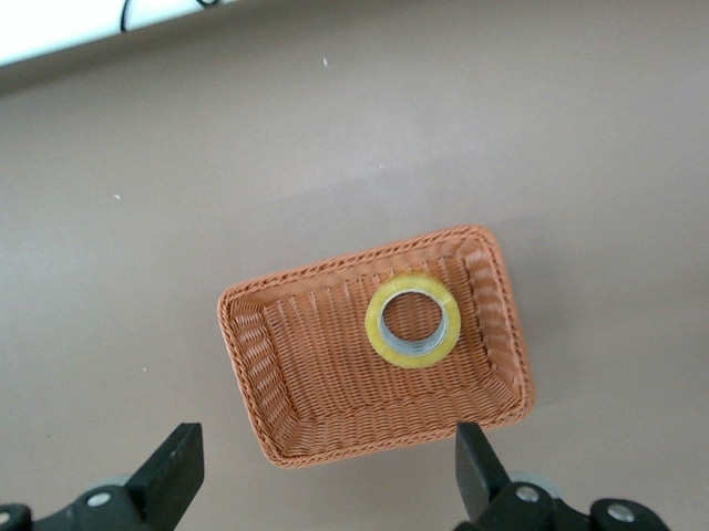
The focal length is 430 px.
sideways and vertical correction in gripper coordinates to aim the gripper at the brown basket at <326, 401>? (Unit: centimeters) To center the brown basket at <326, 401> on the tool axis, the gripper moves 3.4 cm left and 15.3 cm down.
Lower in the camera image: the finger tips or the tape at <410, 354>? The finger tips are lower in the camera image.
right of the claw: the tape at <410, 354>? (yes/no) Yes
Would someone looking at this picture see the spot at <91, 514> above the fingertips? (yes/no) No.
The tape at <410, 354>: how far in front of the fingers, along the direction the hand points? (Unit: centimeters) The remaining forward travel before the fingers are even with the tape at <410, 354> is 34.6 cm.
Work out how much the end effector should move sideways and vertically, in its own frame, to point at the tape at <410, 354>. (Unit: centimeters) To line the gripper up with the tape at <410, 354> in its own frame, it should move 7.2 cm right and 7.0 cm down.
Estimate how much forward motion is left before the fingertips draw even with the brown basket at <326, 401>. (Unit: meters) Along where the gripper points, the separation between its tips and the brown basket at <326, 401> is 0.409 m.
